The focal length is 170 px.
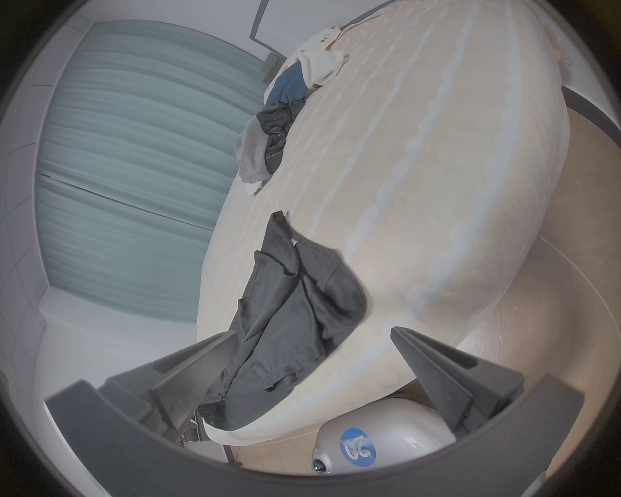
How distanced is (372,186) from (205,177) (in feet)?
5.508

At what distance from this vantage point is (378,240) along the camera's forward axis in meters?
0.140

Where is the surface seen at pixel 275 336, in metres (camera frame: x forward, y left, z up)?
(0.202, 0.046, -0.115)

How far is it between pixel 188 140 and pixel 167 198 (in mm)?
579

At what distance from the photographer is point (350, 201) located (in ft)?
0.586

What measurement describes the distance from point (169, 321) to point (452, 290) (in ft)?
9.929

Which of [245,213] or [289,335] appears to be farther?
[245,213]

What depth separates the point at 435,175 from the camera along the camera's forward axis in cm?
10.9

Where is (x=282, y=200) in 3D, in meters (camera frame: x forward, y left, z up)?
(0.323, 0.055, 0.096)

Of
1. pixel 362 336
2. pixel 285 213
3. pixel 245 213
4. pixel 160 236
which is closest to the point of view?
pixel 362 336

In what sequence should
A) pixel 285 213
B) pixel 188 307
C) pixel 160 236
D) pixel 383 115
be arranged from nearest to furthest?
pixel 383 115 → pixel 285 213 → pixel 160 236 → pixel 188 307

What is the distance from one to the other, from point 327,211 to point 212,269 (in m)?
0.845

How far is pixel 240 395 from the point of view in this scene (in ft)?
0.812

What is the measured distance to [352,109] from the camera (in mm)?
219

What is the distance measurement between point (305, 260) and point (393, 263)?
0.373 ft

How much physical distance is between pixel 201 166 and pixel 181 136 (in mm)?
338

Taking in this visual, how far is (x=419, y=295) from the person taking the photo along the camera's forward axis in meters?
0.105

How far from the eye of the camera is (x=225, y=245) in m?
0.676

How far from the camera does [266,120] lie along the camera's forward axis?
40.4cm

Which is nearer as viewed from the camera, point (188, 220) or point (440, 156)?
point (440, 156)

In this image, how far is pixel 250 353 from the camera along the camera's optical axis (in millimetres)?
262

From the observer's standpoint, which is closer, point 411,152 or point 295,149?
point 411,152

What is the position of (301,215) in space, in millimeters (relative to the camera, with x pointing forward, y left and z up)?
(253, 14, 50)
